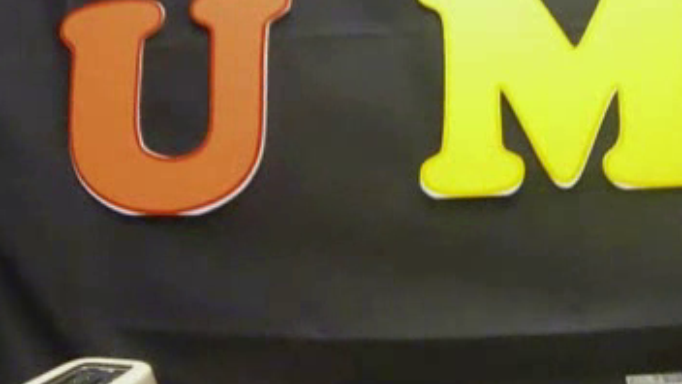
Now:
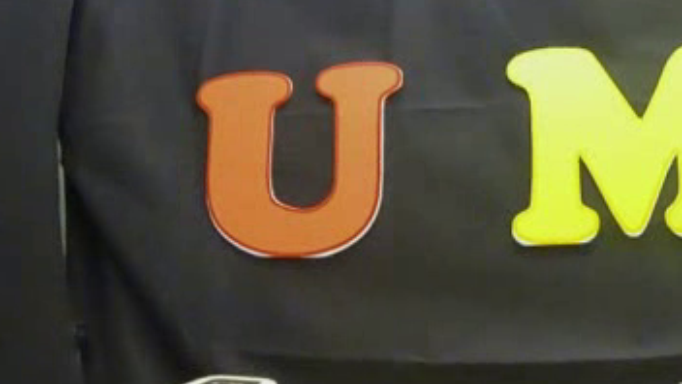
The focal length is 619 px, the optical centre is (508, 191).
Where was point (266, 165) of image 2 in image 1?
[134, 106]
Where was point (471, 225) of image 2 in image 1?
[372, 174]
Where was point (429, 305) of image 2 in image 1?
[321, 271]
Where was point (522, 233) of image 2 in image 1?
[432, 183]
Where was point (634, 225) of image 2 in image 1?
[566, 174]
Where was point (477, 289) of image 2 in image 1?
[381, 250]
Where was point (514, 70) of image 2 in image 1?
out of view
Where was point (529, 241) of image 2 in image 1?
[441, 192]
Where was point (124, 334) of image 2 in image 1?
out of view
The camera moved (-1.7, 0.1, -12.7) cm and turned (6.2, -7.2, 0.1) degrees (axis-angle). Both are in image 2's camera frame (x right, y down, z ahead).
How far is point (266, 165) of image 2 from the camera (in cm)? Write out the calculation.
Match in image 1: (134, 106)
Lens distortion: too large to triangulate
Depth: about 78.7 cm
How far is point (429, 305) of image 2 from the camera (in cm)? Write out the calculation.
Match in image 1: (321, 271)
Lens distortion: too large to triangulate
Depth: about 75.2 cm
